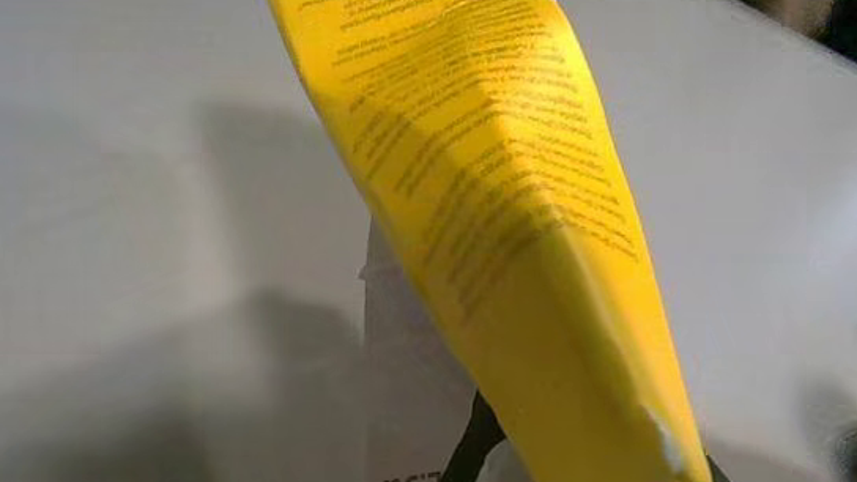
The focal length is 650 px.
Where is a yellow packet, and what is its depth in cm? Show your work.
Location: (438, 60)
Endpoints: (404, 264), (617, 157)
Size in the image = √((617 - 404)² + (264 - 157)²) = 238 px
Actual size ≈ 2.9 cm
Distance from the camera = focal length × actual size / size in the image = 650 × 2.9 / 238 = 7.9 cm
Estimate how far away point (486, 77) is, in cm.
8.2
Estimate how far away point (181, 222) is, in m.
0.260
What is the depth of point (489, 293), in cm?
6.8
